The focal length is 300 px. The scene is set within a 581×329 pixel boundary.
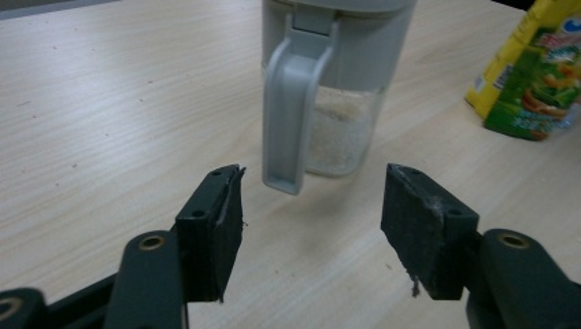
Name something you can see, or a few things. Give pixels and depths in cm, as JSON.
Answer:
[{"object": "grey handle", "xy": [292, 111], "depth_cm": 13.4}]

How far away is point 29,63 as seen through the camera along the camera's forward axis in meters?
0.277

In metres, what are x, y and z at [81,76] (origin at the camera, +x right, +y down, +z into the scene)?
(-0.191, -0.081, 0.269)

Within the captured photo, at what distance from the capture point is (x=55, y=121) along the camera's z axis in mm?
225

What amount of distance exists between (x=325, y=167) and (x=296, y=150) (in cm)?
6.0

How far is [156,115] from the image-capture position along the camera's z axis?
9.35 inches

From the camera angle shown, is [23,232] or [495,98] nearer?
[23,232]

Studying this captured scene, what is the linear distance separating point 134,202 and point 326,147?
123 millimetres

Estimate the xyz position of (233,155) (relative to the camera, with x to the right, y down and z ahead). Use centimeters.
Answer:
(-4.0, -0.7, 21.1)

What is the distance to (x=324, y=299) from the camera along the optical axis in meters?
0.146

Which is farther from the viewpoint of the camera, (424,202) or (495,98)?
(495,98)

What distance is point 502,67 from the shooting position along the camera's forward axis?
0.229 m

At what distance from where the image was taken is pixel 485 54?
34.2cm

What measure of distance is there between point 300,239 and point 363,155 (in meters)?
0.079

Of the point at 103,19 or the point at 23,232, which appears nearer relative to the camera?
the point at 23,232

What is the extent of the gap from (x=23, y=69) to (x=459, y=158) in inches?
15.04

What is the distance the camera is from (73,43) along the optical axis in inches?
12.18

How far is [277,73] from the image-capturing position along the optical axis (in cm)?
12.9
